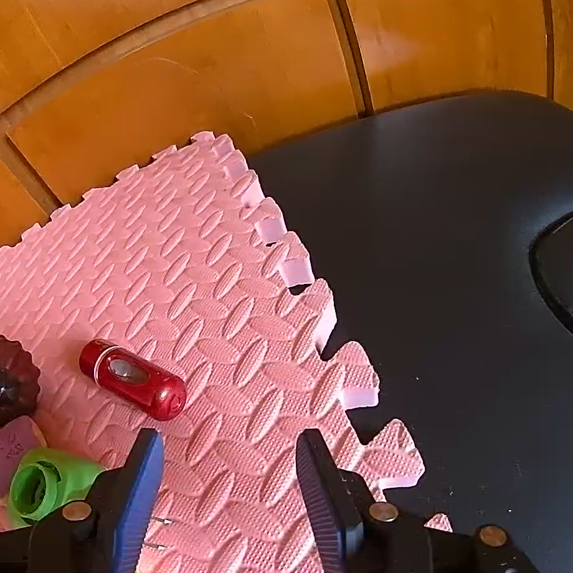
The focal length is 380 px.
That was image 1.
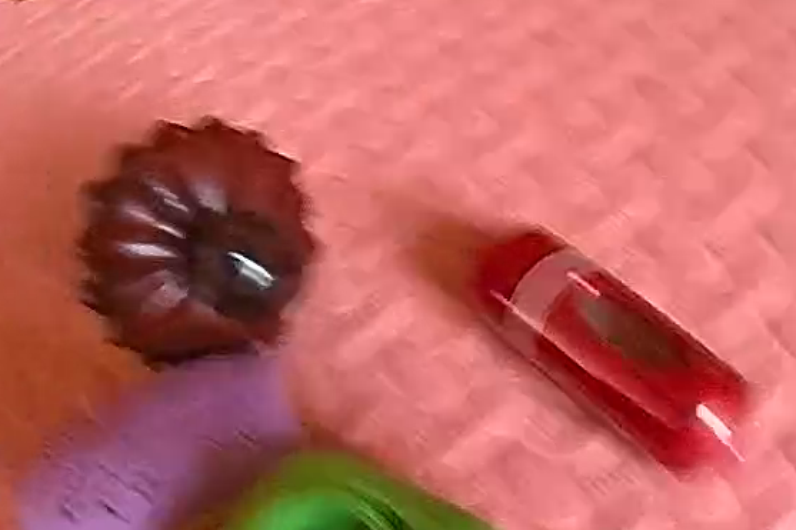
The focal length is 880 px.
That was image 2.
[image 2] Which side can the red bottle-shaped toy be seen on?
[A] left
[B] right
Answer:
B
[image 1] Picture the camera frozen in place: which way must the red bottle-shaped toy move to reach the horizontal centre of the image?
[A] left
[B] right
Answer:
B
